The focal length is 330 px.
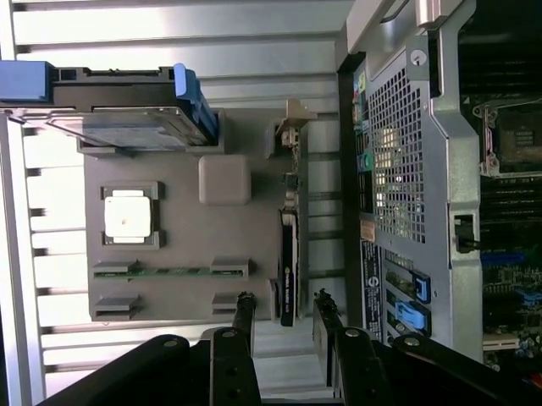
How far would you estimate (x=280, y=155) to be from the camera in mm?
324

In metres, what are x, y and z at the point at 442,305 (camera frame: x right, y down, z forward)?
(0.093, 0.054, 0.179)

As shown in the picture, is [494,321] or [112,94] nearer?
[112,94]

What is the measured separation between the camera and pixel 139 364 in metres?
0.086

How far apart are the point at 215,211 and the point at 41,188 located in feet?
0.579

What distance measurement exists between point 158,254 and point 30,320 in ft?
0.491

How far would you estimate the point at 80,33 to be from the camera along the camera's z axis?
0.326 m

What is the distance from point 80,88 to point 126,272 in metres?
0.183

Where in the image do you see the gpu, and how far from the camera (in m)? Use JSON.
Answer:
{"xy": [289, 253], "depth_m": 0.256}

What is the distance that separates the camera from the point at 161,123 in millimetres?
210

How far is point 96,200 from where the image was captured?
321mm

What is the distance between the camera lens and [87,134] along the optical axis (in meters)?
0.237

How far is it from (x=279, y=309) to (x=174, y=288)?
0.114m

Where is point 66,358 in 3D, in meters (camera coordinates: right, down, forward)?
(-0.208, 0.155, 0.337)

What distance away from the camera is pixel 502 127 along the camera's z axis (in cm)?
31.8

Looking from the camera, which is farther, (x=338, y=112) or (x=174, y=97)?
(x=338, y=112)

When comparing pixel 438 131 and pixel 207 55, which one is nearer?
pixel 438 131

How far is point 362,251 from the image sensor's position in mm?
322
